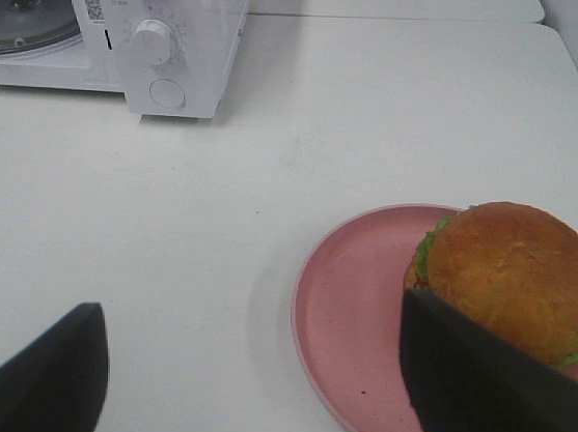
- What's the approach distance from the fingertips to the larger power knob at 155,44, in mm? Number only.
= 379
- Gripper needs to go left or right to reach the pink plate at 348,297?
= right
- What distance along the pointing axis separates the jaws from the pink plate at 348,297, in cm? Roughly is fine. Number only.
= 24
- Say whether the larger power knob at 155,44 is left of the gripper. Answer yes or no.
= yes
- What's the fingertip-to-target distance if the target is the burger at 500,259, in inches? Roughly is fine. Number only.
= 9
